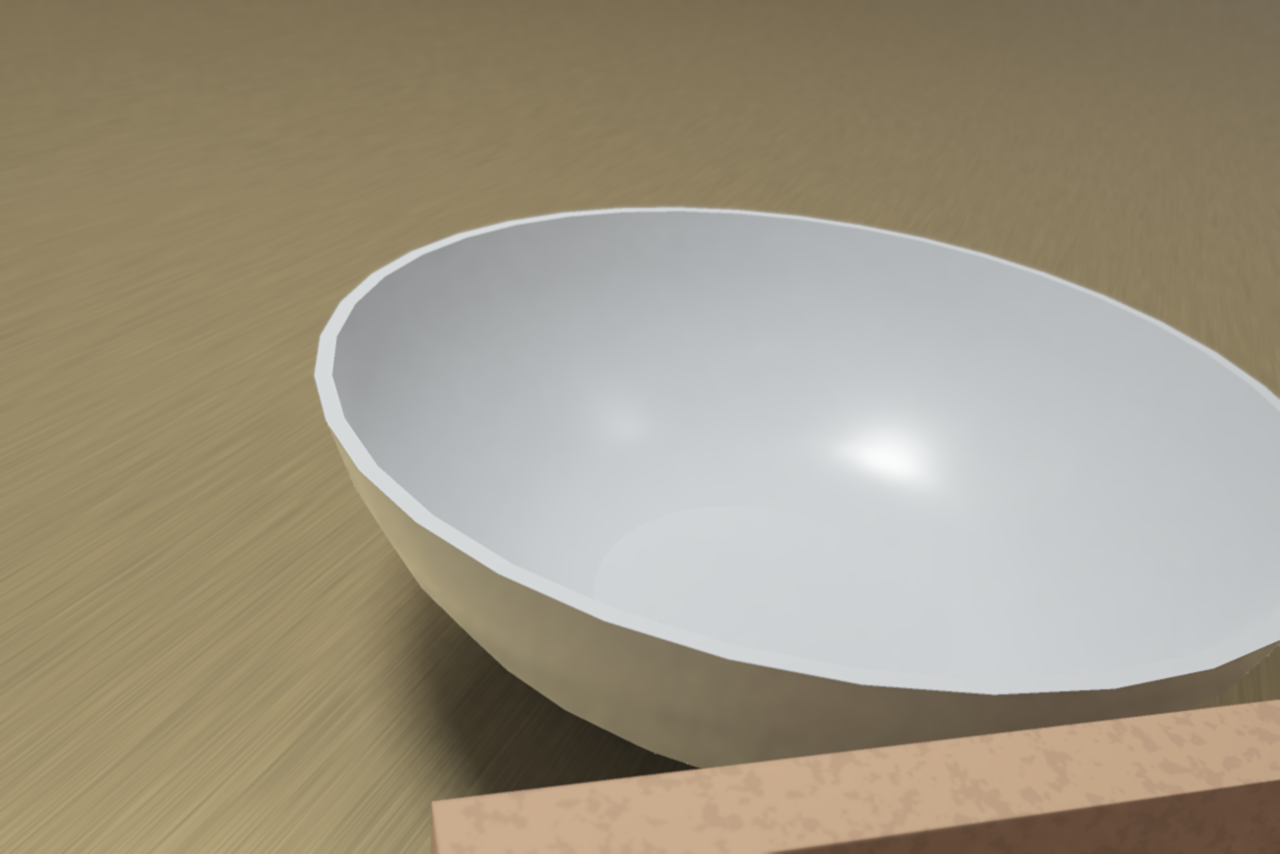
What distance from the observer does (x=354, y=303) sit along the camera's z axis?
0.229 meters

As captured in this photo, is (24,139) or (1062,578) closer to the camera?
(1062,578)

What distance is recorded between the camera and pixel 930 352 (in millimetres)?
302

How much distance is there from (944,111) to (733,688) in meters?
0.694

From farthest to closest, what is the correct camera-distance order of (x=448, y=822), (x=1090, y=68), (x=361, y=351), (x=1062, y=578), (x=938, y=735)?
(x=1090, y=68) > (x=1062, y=578) > (x=361, y=351) > (x=938, y=735) > (x=448, y=822)

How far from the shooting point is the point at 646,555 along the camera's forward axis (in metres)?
0.266

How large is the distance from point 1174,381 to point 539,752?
0.163 meters

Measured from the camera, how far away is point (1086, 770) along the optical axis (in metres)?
0.116

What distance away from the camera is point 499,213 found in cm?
48.6

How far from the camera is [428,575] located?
174 millimetres

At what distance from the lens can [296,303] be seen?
15.04 inches

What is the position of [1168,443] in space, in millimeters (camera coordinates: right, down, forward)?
(117, 4, 254)

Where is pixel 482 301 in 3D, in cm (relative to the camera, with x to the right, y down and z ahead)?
(-3.8, -3.0, 27.5)

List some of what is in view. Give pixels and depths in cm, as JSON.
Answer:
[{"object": "bowl", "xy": [807, 480], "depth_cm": 29.9}]

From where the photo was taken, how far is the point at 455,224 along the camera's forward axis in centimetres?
46.8

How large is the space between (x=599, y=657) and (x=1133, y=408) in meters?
0.167

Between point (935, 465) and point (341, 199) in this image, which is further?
point (341, 199)
